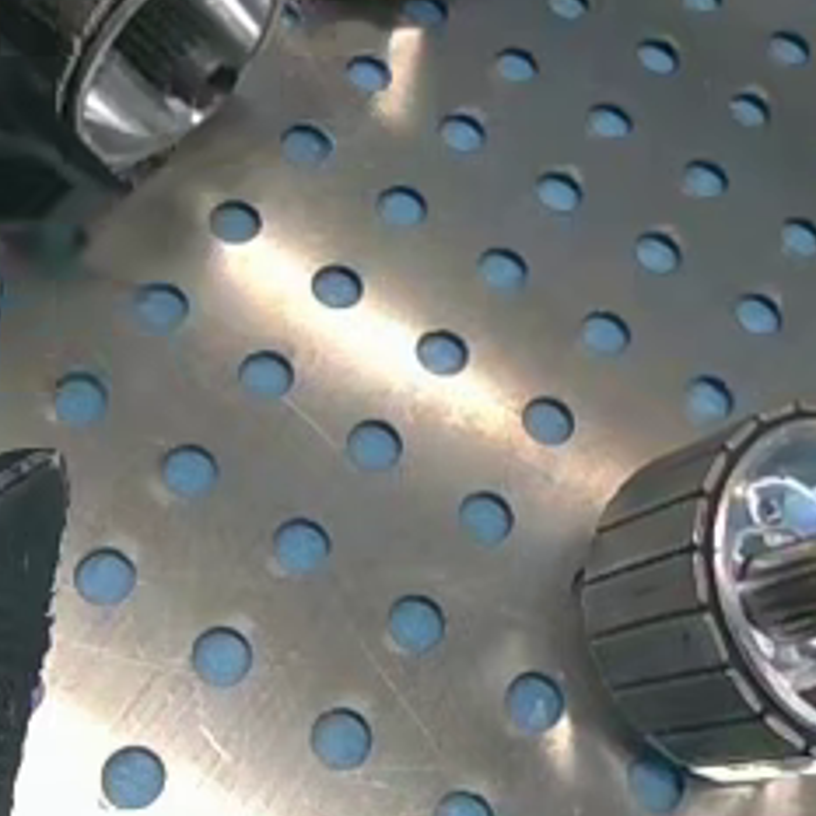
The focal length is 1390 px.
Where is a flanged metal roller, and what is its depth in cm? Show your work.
Location: (779, 583)
Edge pixels: (745, 423), (815, 770)
Size in the image = √((815 − 745)² + (770 − 423)²) = 354 px
Physical size ≈ 3.4 cm
Distance = focal length × physical size / size in the image = 1390 × 3.4 / 354 = 13.4 cm
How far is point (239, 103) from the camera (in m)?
0.18
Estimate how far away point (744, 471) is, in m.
0.14
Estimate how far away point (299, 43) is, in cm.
19.2
